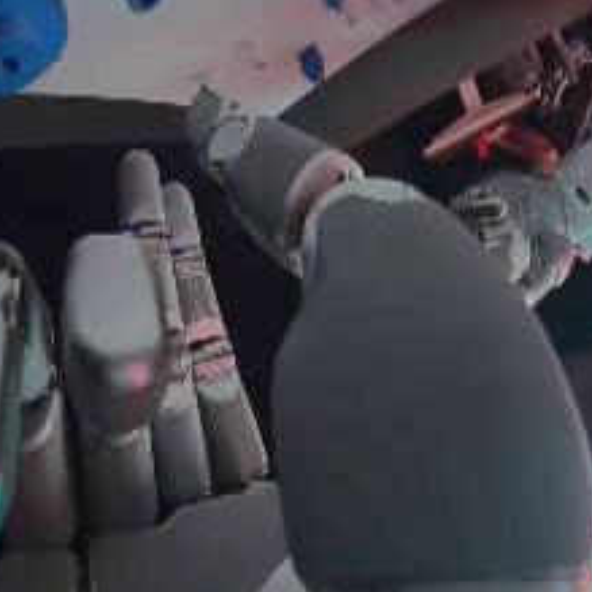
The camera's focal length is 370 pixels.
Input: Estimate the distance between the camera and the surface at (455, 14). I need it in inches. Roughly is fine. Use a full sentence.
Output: The scene depth at the surface at (455, 14) is 13in.
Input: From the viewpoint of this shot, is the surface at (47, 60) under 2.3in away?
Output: no
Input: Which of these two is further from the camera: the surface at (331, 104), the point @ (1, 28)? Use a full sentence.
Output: Given the surface at (331, 104) and the point @ (1, 28), the farther one from the lens is the surface at (331, 104).
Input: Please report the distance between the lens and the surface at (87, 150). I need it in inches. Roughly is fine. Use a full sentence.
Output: The z-distance from the camera to the surface at (87, 150) is 10in.
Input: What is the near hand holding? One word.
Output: Nothing
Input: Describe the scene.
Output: A grey, jointed robotic hand fills most of the view, with its fingers extending over a dark area. Behind it, at the top, is a pale surface with some blue objects on it. On the right there are reddish items and part of what looks like another robotic hand.
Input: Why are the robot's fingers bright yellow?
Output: The robot's fingers are grey, not bright yellow.
